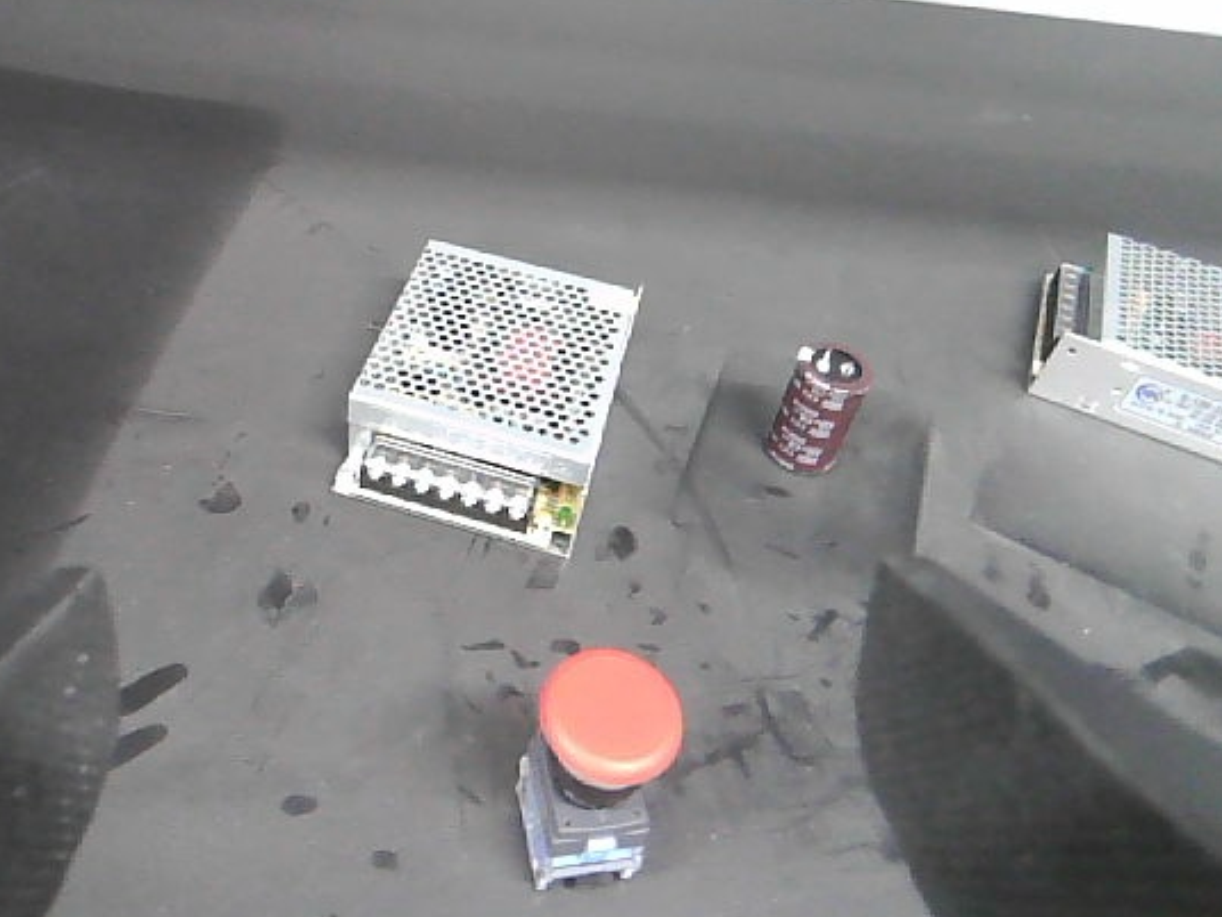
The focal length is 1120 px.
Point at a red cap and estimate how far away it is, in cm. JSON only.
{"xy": [609, 712], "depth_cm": 30.4}
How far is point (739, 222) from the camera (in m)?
0.612
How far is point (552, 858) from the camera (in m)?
0.325
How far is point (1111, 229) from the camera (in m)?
0.644
